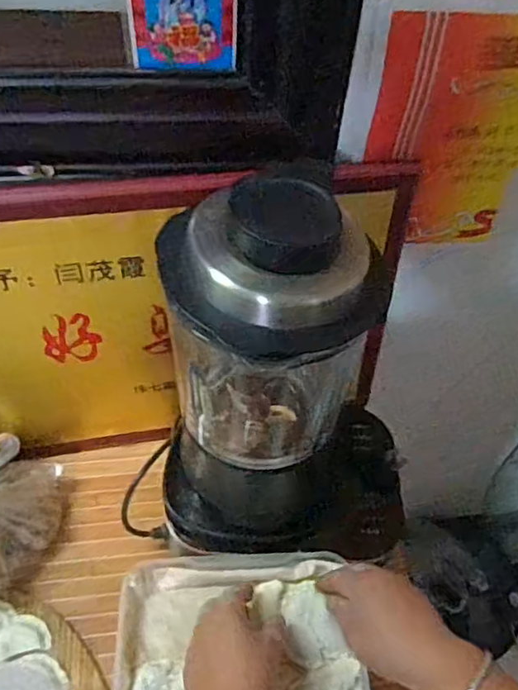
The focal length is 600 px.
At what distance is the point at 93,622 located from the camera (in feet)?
2.06

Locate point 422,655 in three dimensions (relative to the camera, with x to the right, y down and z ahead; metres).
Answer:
(0.121, 0.229, 0.435)

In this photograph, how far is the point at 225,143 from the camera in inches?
21.22

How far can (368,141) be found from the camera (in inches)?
21.82

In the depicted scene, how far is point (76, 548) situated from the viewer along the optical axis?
0.69 meters

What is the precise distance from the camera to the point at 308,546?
630mm

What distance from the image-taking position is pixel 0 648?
1.928ft

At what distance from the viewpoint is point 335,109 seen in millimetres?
515

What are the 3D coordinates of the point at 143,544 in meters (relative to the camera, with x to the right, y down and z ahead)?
(-0.136, 0.240, 0.715)

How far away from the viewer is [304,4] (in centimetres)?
45.4

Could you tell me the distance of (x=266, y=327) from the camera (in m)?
0.39
